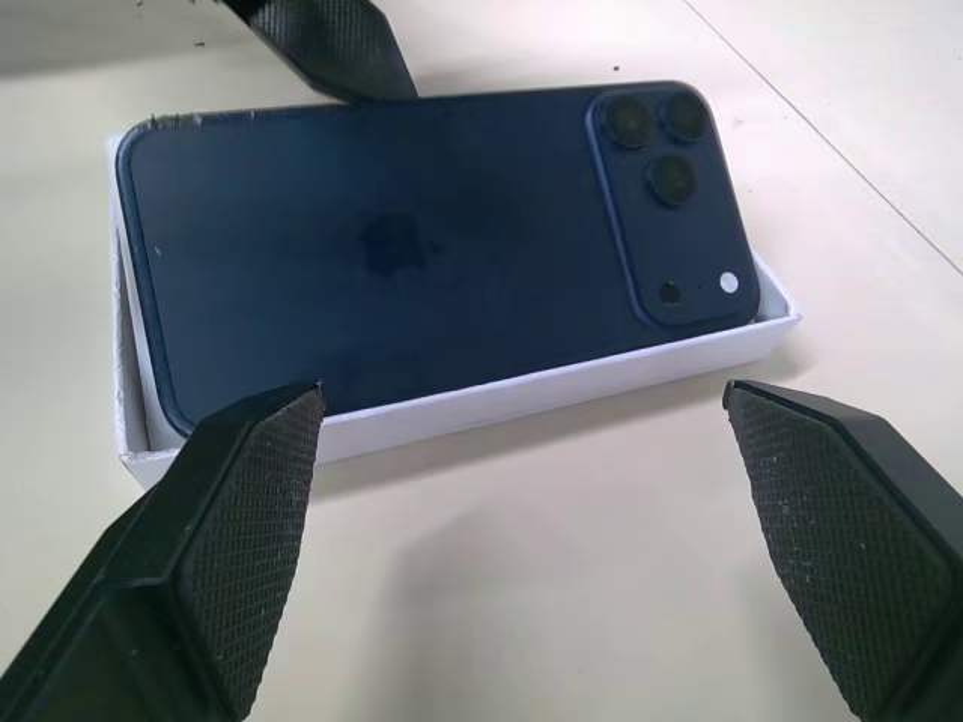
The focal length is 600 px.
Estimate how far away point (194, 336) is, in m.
0.125
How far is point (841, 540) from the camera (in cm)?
7.1
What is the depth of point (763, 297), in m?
0.188
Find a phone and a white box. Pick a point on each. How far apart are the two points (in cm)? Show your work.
Phone: at (393, 251), depth ≈ 14.4 cm
White box: at (656, 369), depth ≈ 16.1 cm
Gap across the image ≈ 7.4 cm
Depth gap = 16.1 - 14.4 = 1.7 cm
Total distance = √(gap across the image² + depth gap²) = √(7.4² + 1.7²) = 7.6 cm
